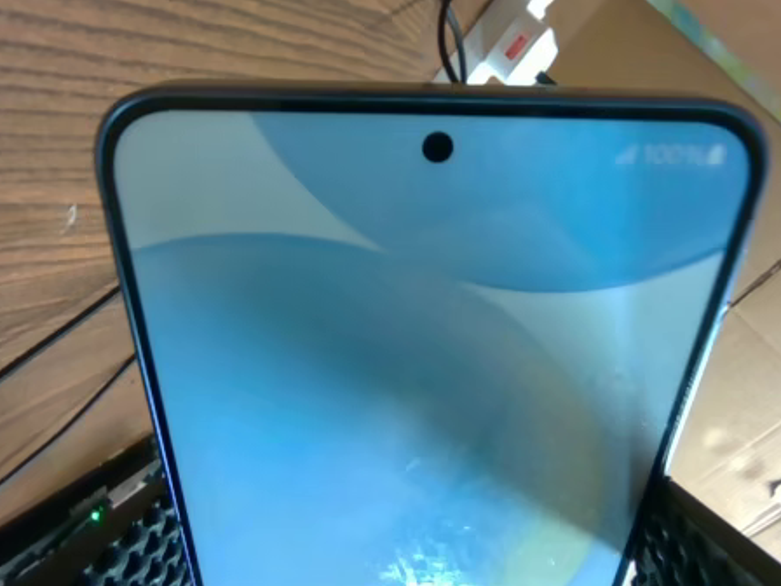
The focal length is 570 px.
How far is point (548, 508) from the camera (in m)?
0.087
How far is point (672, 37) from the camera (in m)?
0.804
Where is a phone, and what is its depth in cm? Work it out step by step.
Pixel: (429, 260)
Edges: (138, 353), (705, 353)
Apparent size = 705 - 138 = 567 px
True size: about 7.3 cm
Distance from the camera = focal length * true size / apparent size = 570 * 7.3 / 567 = 7.3 cm
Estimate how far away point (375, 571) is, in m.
0.093
